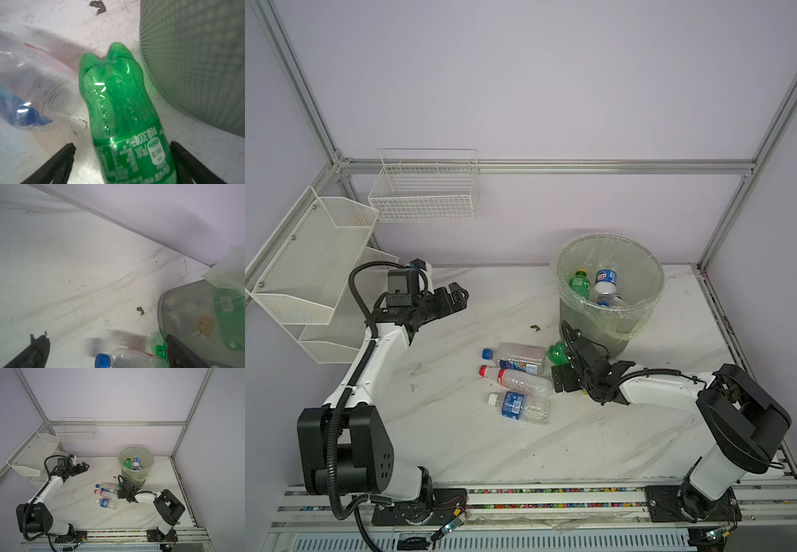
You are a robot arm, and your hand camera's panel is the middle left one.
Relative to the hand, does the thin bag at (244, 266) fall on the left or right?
It's right for the thin bag at (244, 266).
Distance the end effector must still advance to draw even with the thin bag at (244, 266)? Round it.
About 15cm along the axis.
